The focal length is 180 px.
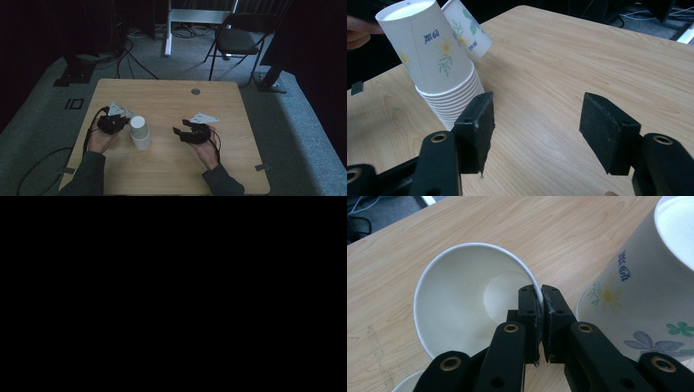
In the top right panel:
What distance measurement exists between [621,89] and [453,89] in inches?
9.97

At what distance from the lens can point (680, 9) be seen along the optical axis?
4.738 ft

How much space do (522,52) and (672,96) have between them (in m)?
0.28

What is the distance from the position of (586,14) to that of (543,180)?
150.9 centimetres

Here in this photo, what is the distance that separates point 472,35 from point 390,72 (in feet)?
0.93

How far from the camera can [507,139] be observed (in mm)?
249

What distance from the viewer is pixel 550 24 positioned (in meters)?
0.47

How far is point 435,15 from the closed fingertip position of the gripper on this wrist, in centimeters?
12.6

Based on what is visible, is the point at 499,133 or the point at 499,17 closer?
the point at 499,133

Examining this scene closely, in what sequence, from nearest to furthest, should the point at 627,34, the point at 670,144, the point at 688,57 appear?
the point at 670,144 < the point at 688,57 < the point at 627,34

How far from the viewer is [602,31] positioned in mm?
416

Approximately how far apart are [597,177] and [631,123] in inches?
6.30

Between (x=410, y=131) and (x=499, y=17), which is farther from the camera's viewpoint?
(x=499, y=17)

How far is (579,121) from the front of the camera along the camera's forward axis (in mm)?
253

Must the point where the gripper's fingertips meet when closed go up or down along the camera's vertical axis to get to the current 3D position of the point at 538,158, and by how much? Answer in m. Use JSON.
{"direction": "down", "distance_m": 0.071}

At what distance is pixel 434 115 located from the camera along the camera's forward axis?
0.30m

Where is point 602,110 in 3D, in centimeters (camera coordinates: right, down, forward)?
(3.7, 0.6, 8.1)

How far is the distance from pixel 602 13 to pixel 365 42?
60.80 inches

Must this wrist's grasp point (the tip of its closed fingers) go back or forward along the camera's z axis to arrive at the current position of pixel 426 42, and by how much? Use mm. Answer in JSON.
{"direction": "forward", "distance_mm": 46}

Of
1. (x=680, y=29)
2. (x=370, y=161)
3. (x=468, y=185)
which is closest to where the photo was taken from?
(x=468, y=185)

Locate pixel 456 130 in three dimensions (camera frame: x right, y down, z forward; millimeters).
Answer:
(-25, 13, 70)

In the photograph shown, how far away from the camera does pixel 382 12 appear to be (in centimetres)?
15.6

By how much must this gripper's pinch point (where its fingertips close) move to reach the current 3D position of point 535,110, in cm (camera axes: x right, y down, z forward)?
(1.5, 1.4, 16.6)

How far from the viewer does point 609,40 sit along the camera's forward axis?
38.5cm

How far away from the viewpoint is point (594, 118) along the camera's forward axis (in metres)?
0.09

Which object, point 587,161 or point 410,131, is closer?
point 587,161

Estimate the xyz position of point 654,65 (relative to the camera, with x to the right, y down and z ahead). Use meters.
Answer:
(0.238, -0.057, 0.312)
